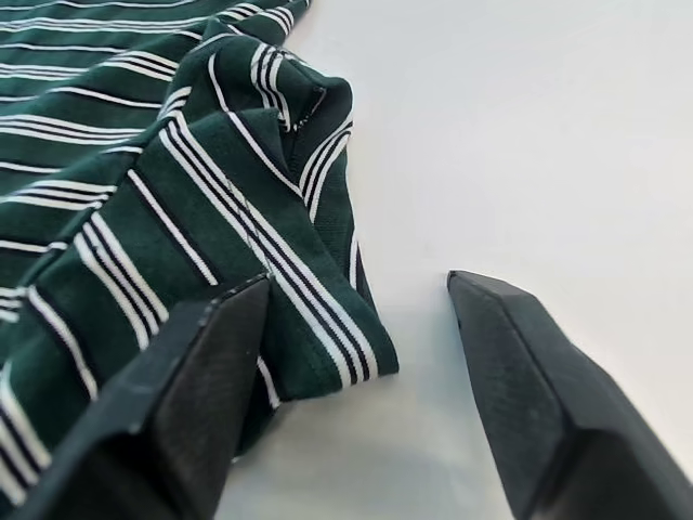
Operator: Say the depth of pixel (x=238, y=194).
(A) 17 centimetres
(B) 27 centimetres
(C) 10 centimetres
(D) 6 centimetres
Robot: (C)
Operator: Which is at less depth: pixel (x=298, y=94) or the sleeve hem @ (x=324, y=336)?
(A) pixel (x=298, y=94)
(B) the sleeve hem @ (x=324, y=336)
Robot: (B)
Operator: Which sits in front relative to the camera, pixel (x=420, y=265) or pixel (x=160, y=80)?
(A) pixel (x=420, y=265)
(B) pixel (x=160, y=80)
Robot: (A)
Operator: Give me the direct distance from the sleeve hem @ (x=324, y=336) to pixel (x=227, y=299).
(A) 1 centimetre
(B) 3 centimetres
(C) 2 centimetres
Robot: (B)
